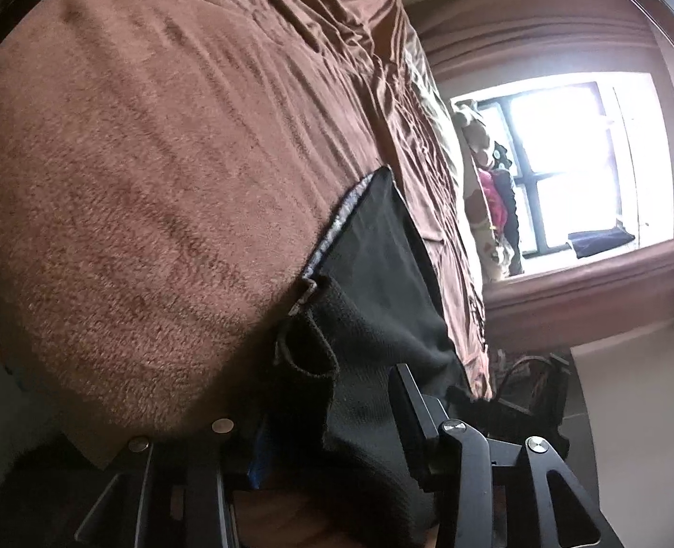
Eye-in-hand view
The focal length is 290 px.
sensor-to-point at 515,305 distance	167.1 cm
camera-to-black pants seen at 375,268 distance	23.4 cm
